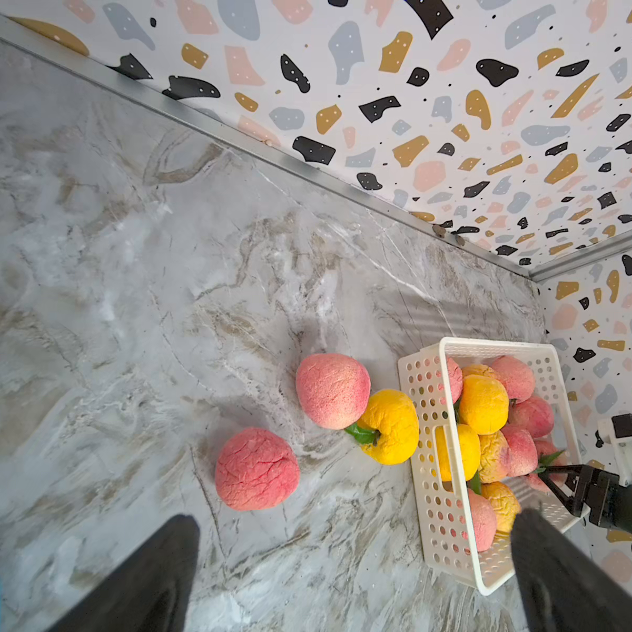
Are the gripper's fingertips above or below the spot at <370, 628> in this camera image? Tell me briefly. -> In the camera image, the gripper's fingertips are above the spot at <370, 628>.
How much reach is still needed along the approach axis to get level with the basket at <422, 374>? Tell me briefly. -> About 29.7 centimeters along the axis.
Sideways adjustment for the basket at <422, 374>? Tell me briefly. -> From here, 8.2 centimeters to the right.
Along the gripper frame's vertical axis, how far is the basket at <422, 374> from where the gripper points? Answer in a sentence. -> It's 15.2 centimeters down in the gripper's frame.
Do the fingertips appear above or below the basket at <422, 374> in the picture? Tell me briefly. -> In the picture, the fingertips are below the basket at <422, 374>.
